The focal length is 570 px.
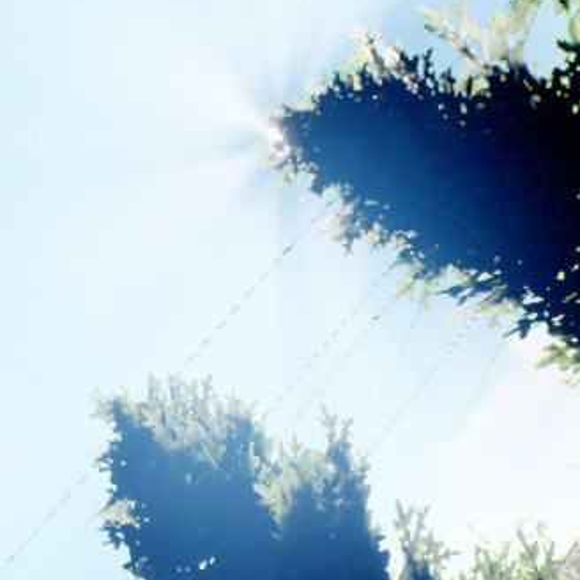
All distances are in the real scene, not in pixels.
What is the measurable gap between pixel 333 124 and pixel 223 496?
6.13 meters

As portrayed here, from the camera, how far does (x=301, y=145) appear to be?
31.8ft

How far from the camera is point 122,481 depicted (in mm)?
5907

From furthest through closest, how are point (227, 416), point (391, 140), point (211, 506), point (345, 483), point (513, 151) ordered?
point (391, 140) → point (513, 151) → point (227, 416) → point (345, 483) → point (211, 506)

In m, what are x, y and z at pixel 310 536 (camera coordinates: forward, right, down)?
(5.08, 0.17, 2.26)

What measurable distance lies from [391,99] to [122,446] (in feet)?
19.8

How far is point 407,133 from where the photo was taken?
733 cm

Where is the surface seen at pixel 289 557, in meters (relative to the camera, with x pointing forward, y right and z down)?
(5.43, -0.03, 2.64)

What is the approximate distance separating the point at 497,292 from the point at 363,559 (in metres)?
4.13

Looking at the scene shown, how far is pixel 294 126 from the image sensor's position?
9679 mm

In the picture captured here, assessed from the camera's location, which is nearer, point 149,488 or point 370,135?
point 149,488

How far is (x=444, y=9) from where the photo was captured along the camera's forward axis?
25.3 feet

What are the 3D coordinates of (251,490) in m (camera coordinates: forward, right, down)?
(5.84, -0.42, 2.13)

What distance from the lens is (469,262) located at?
780 centimetres

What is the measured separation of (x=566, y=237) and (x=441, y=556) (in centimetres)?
371

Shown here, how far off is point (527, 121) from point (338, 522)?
5.08 meters

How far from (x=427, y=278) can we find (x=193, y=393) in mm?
3433

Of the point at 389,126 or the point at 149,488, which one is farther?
the point at 389,126

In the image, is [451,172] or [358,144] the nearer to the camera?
[451,172]

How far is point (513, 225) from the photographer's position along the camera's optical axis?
7091 millimetres

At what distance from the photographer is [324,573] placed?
5.03m

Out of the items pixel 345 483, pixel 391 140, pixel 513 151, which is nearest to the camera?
pixel 345 483

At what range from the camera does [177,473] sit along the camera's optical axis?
242 inches
